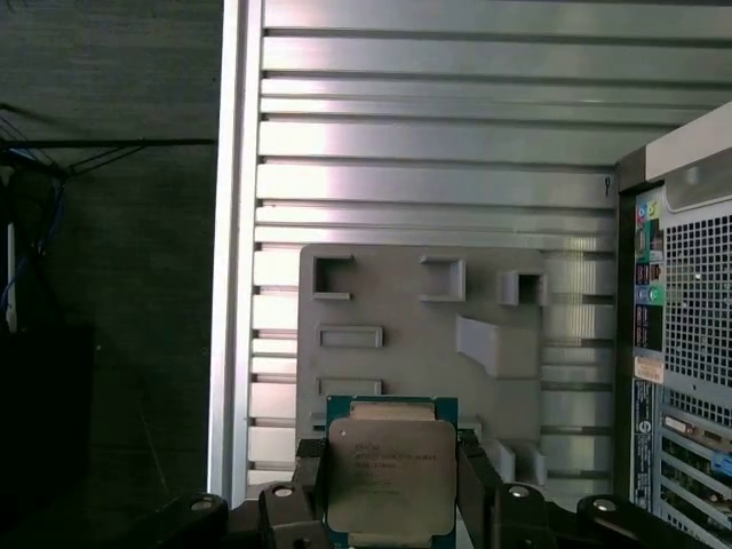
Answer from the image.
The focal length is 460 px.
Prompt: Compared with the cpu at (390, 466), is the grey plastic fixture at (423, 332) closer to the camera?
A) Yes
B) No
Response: B

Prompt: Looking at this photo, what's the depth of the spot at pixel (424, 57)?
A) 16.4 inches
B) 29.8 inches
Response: A

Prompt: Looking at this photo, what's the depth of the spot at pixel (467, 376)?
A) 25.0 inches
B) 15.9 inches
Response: B

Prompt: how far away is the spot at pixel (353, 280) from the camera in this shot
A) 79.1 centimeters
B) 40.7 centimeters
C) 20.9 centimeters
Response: B

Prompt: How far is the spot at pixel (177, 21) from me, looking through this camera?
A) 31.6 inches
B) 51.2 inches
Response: B

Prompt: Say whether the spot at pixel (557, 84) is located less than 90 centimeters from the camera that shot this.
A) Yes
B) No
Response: A

